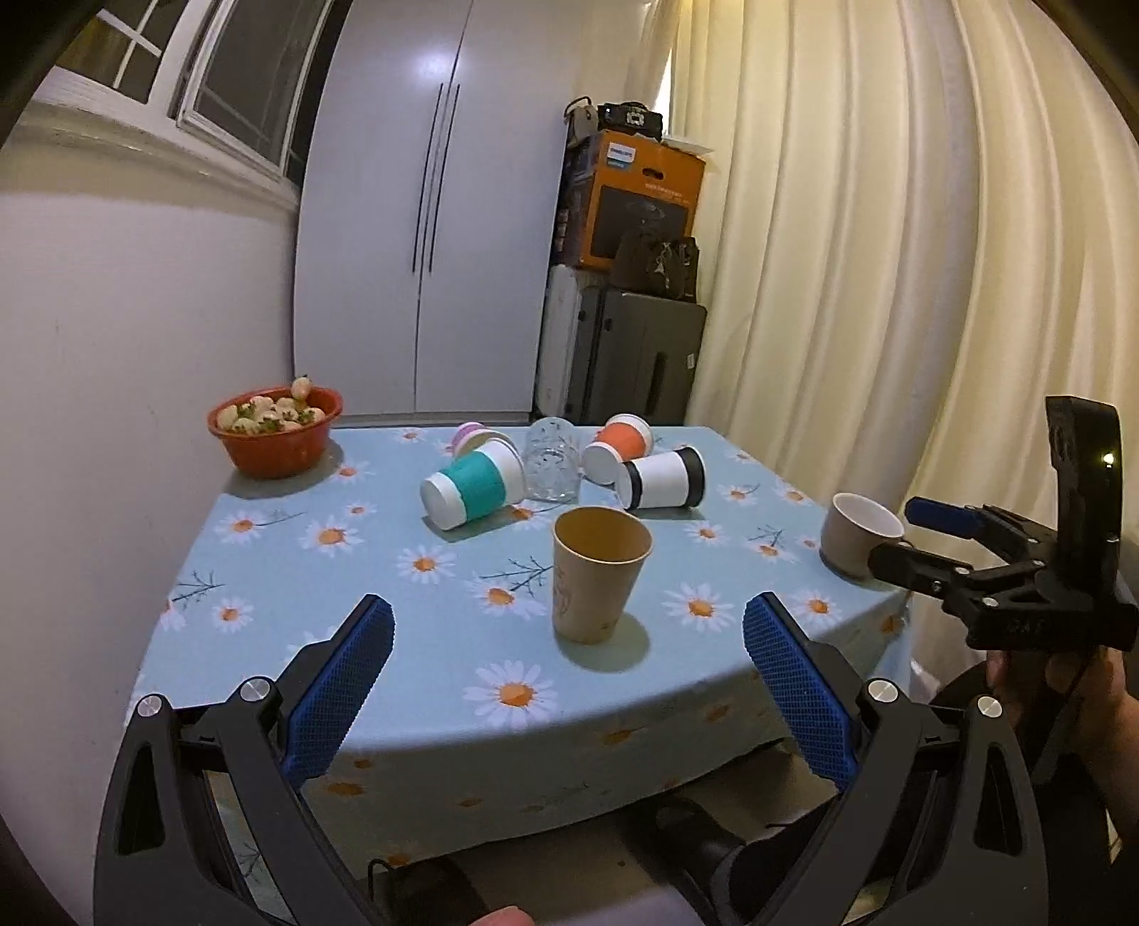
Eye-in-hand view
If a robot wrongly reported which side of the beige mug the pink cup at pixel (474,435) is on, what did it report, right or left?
right
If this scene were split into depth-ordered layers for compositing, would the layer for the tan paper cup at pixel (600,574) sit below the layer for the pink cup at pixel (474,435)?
no
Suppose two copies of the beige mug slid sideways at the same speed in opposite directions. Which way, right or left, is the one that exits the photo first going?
right
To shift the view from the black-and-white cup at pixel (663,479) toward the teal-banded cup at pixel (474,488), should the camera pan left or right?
left
